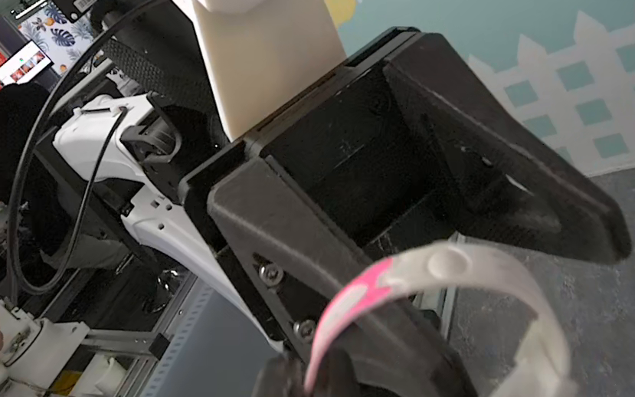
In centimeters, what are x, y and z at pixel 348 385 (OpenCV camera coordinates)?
(0.5, 2.7, 9.0)

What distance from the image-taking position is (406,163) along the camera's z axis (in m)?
0.180

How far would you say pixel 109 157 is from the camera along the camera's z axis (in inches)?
17.13

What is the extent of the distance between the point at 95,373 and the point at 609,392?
0.804m

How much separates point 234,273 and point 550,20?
48.9cm

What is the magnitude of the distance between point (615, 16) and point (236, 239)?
0.511m

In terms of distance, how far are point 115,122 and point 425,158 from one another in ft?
1.001

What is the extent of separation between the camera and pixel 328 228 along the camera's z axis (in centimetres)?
13.5

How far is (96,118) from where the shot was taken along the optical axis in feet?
1.408

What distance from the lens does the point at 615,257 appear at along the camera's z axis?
0.404 feet

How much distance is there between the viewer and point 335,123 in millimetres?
165

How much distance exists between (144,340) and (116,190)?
0.479m

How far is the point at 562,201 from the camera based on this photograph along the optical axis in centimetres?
12.9

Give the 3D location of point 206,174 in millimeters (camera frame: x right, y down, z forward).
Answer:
(-37, -8, 170)

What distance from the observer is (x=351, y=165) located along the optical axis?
17.2 cm

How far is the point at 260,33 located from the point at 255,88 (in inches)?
0.70

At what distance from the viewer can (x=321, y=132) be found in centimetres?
16.4

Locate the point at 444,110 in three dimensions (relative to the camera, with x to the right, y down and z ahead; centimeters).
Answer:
(3.7, -2.5, 15.2)
